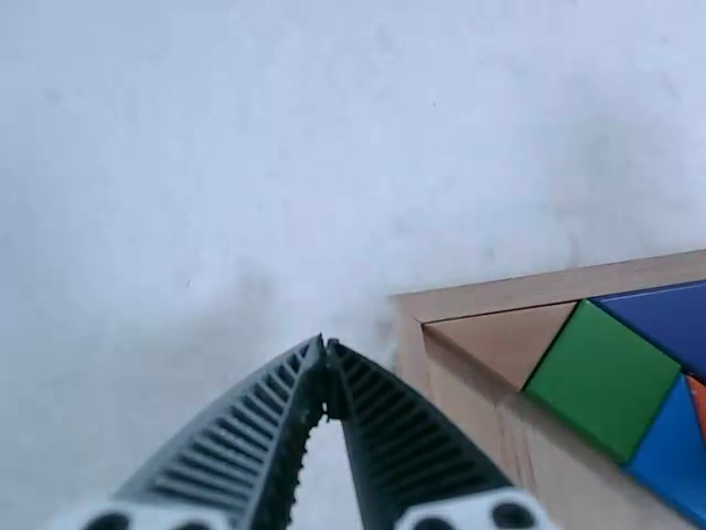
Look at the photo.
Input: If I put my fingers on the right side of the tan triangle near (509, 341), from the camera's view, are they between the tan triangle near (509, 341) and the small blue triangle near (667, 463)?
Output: Yes.
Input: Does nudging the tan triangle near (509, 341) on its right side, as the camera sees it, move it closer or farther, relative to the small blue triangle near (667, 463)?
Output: Farther.
